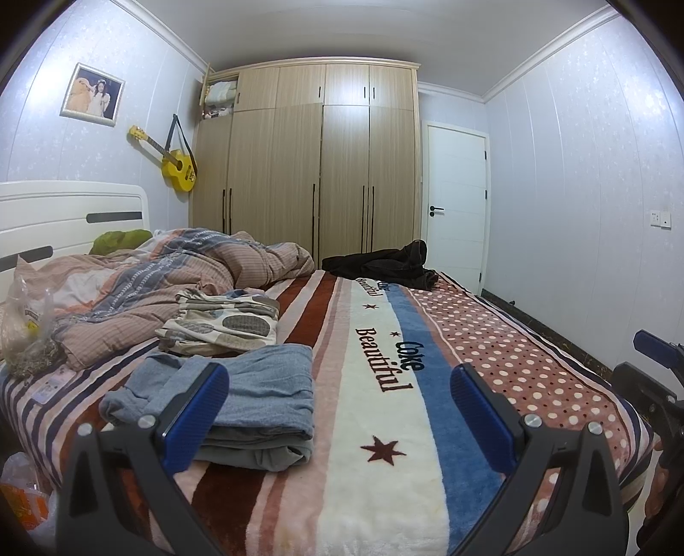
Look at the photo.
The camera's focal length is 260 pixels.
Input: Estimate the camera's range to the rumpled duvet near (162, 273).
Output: About 75 cm
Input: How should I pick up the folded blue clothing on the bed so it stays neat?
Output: Support it from underneath, keeping it level.
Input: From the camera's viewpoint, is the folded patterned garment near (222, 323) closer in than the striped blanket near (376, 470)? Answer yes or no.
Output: No
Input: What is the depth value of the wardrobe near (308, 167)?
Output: About 209 cm
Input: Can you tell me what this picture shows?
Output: It shows a bedroom with folded clothes and a rumpled duvet on a striped bed, a tall wooden wardrobe behind it, and gripper jaws in the foreground.
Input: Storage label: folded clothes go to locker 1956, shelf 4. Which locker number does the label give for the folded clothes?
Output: The label gives locker 1956.
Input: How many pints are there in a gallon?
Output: Eight pints.
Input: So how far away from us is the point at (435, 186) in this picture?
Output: About 264 cm
